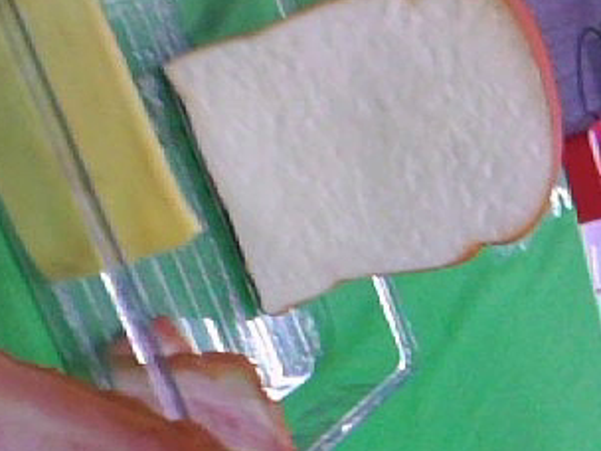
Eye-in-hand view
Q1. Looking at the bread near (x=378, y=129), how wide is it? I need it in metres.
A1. I'd say 0.132 metres.

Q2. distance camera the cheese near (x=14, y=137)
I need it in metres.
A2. Maybe 0.294 metres.

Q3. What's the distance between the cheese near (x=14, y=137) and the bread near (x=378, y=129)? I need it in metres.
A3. Looks like 0.125 metres.

